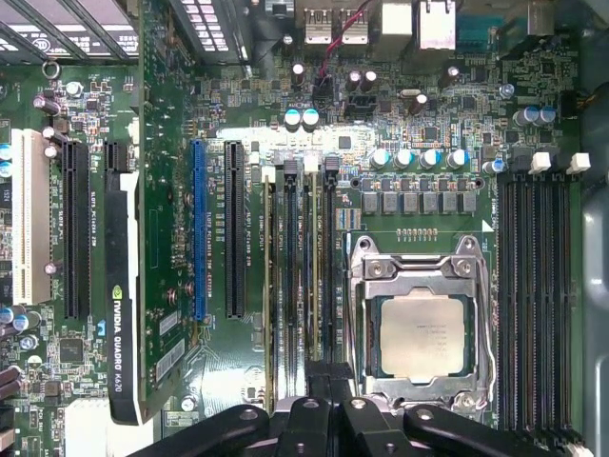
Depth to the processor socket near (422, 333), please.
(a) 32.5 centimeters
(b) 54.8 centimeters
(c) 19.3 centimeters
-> c
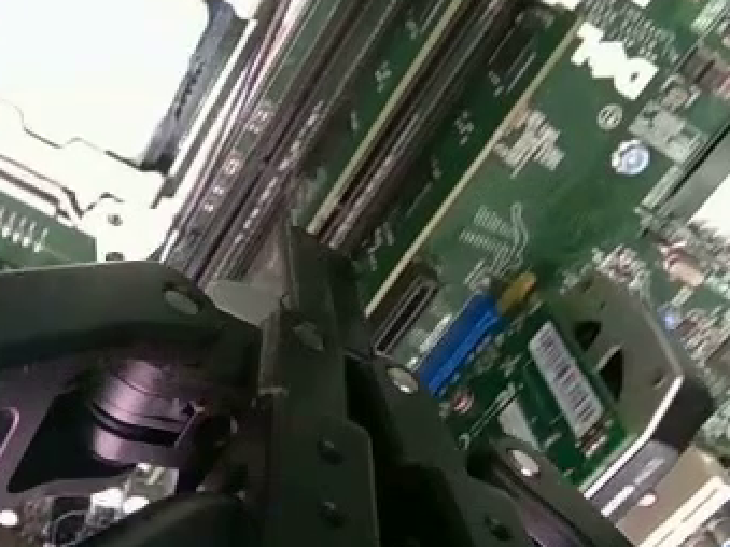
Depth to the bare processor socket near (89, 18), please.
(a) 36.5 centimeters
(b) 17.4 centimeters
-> b
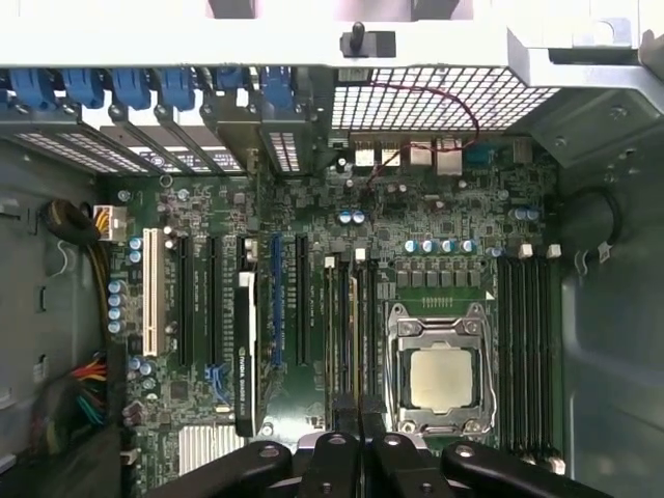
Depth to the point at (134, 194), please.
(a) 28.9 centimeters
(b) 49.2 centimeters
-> a
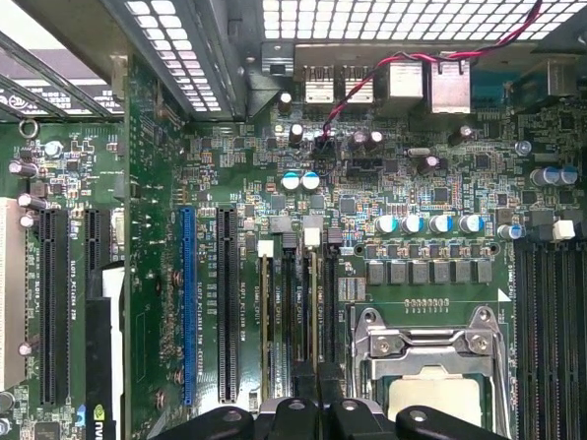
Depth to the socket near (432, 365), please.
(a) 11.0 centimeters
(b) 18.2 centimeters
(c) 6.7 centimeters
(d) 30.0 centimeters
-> b
